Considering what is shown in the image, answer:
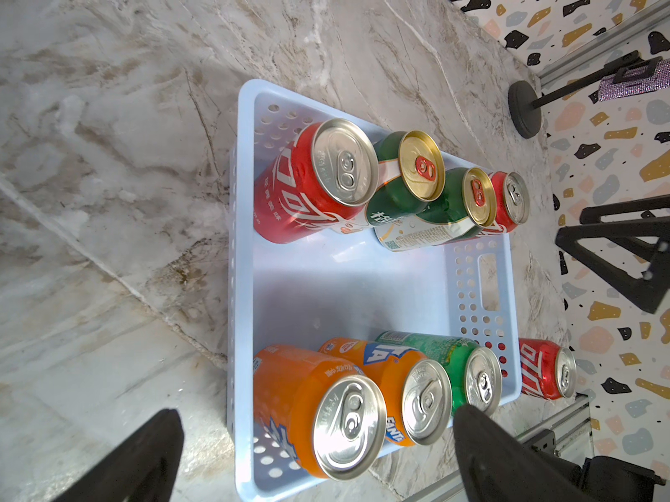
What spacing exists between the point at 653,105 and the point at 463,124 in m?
0.462

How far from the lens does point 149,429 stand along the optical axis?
0.077 metres

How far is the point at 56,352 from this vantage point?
0.170 metres

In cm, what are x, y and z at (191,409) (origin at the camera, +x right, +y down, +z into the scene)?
(-11.4, 11.7, 21.1)

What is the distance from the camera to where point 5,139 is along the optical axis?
6.69 inches

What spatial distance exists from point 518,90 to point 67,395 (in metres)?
0.793

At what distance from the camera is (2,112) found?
0.560 ft

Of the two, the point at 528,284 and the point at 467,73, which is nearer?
the point at 467,73

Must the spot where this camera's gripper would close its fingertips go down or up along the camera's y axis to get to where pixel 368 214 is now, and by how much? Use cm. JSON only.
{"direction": "up", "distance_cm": 8.4}

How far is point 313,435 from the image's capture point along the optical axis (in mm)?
147

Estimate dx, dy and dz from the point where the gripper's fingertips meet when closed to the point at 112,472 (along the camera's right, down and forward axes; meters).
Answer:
(-0.047, -0.004, -0.031)

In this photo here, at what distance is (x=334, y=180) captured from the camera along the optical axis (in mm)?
177

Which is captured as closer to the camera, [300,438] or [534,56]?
[300,438]

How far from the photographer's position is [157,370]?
0.659 ft

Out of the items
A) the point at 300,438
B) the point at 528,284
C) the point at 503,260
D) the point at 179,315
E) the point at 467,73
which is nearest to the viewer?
the point at 300,438

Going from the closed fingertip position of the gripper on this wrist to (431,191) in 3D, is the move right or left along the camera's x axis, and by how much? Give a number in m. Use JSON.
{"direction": "right", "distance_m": 0.082}

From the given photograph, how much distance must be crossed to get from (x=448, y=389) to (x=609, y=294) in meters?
0.674

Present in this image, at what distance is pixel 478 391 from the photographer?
0.237 metres

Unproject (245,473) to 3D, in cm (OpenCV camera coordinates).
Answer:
(-5.2, 11.9, 15.3)

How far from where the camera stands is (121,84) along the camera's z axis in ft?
0.695

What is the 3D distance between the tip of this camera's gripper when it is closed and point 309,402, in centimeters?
6.9

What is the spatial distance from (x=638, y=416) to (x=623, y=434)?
0.157ft

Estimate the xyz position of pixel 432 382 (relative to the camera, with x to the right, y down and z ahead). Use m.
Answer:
(0.068, 0.088, 0.203)

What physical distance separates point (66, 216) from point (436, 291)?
0.394m

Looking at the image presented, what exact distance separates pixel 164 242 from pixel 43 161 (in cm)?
8.8

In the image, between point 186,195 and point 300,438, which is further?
point 186,195

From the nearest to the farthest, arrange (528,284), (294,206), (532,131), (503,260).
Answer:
(294,206)
(503,260)
(528,284)
(532,131)
